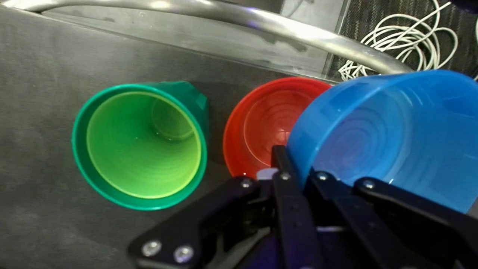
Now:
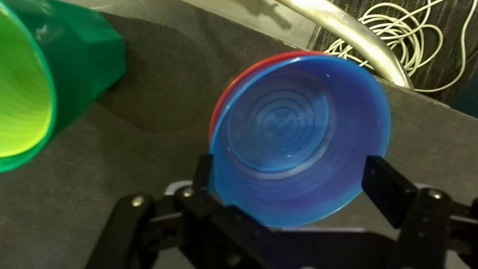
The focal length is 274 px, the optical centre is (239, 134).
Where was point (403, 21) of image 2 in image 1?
[415, 28]
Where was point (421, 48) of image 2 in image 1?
[437, 50]
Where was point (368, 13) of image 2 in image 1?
[379, 26]
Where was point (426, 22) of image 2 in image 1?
[438, 26]
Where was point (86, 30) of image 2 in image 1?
[197, 101]
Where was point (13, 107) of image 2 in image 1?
[149, 160]
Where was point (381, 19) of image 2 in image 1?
[392, 30]
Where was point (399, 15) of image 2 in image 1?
[409, 24]
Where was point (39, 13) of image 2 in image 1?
[187, 101]
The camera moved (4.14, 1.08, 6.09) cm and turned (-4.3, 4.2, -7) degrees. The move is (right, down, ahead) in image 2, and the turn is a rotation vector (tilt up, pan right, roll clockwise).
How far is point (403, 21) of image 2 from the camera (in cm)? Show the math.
In image 1: (415, 28)
Lens distortion: small
Corrected for the turn = (415, 28) rotated by (4.3, -4.2, 7) degrees = (405, 30)
Disparity in y = 30 - 21 = 9 px, too small to triangulate
Depth by eye ≈ 101.9 cm
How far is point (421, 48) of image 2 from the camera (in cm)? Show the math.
In image 1: (437, 50)
Lens distortion: small
Corrected for the turn = (437, 50) rotated by (4.3, -4.2, 7) degrees = (421, 55)
Disparity in y = 55 - 48 = 7 px, too small to triangulate
Depth by eye ≈ 105.3 cm
